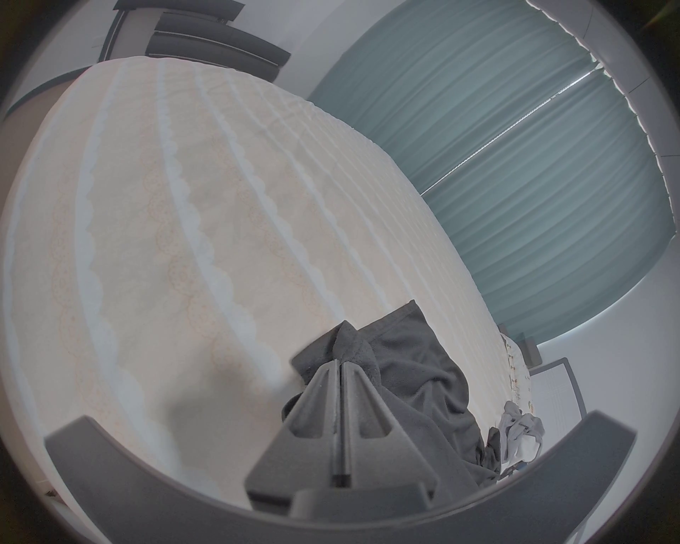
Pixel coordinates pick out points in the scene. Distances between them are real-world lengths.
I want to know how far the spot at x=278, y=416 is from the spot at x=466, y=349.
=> 0.424 m
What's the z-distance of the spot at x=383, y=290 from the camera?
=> 0.226 m
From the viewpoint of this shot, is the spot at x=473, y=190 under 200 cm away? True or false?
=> true
